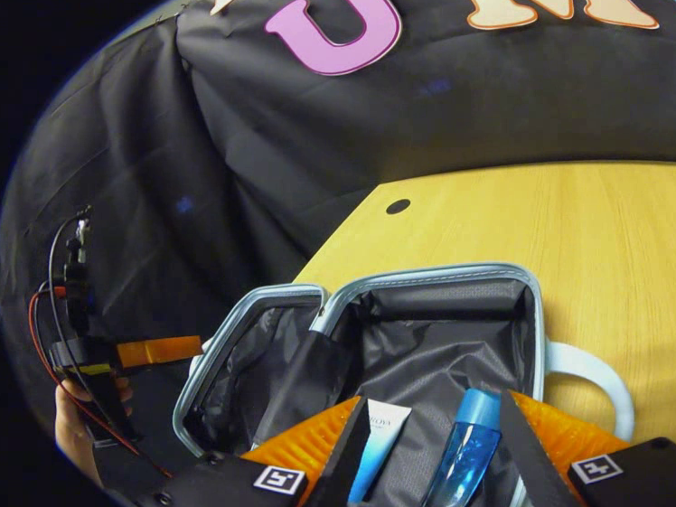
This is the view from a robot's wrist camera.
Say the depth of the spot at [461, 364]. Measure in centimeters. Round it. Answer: That's 24 centimeters.
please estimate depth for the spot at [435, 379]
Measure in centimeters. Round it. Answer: 24 centimeters or so.
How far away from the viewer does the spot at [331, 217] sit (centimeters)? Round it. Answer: 89 centimeters, roughly.
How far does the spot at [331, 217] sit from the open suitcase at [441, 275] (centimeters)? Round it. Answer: 65 centimeters
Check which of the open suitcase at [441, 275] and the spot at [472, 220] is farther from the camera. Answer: The spot at [472, 220], by depth.
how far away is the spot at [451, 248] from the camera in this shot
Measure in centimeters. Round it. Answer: Estimated at 40 centimeters.
